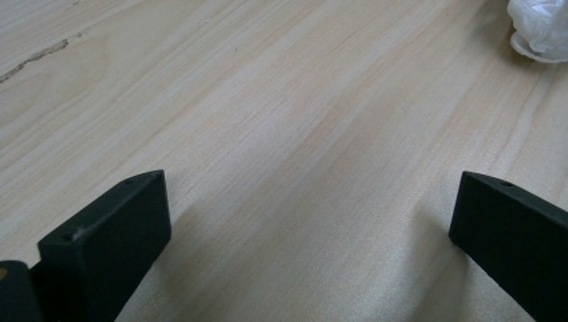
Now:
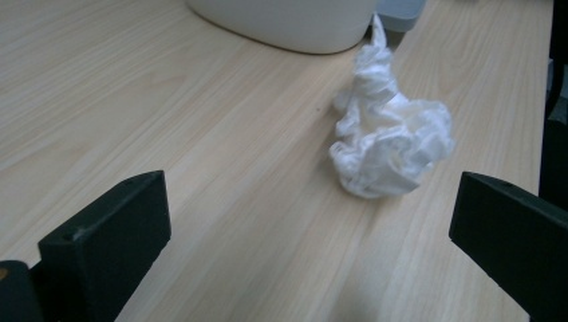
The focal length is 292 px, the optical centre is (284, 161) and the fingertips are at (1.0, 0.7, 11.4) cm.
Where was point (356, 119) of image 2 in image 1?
out of view
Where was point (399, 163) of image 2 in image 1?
out of view
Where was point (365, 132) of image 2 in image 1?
out of view
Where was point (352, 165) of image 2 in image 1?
[543, 17]
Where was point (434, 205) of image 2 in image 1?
out of view
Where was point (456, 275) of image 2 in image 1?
out of view
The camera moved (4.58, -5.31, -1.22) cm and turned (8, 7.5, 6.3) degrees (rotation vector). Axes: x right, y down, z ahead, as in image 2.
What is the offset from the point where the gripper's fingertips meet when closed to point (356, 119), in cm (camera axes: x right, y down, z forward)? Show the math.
Match in image 1: out of view, so can't triangulate
Estimated depth ≈ 15.2 cm
Right of the camera = (x - centre x) · depth / focal length = (356 - 284) · 15.2 / 292 = 3.7 cm
Down from the camera = (y - centre y) · depth / focal length = (119 - 161) · 15.2 / 292 = -2.2 cm
Offset = (right, down, depth) - fingertips = (3.7, -2.2, 15.2) - (1.0, 0.7, 11.4) = (2.7, -2.9, 3.8) cm
Between the fingers? no
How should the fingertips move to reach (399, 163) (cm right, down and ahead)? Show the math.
Match in image 1: out of view, so can't triangulate
Estimated depth ≈ 13.4 cm
Right of the camera = (x - centre x) · depth / focal length = (399 - 284) · 13.4 / 292 = 5.3 cm
Down from the camera = (y - centre y) · depth / focal length = (163 - 161) · 13.4 / 292 = 0.1 cm
Offset = (right, down, depth) - fingertips = (5.3, 0.1, 13.4) - (1.0, 0.7, 11.4) = (4.3, -0.6, 2.0) cm
Between the fingers? no
